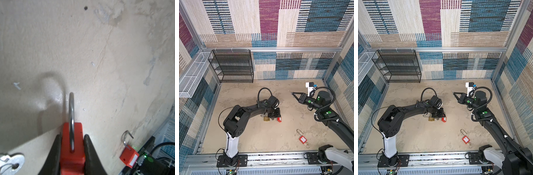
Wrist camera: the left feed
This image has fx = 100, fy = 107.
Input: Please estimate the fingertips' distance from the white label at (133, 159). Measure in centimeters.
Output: That's about 24.5 cm.
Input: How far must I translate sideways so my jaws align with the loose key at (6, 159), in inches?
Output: That's 2.3 in to the left.
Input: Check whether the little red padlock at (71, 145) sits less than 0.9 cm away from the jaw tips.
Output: No.
